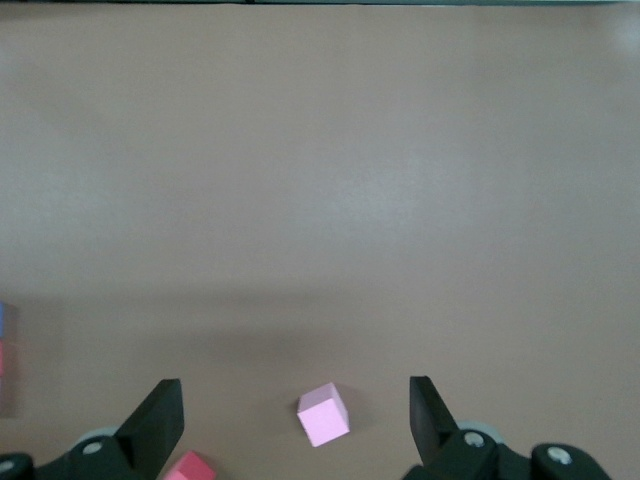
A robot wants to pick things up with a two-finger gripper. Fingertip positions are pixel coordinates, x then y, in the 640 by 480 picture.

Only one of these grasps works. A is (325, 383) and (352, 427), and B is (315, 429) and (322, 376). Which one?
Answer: A

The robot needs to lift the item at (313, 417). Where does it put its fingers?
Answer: [[296, 414], [351, 410]]

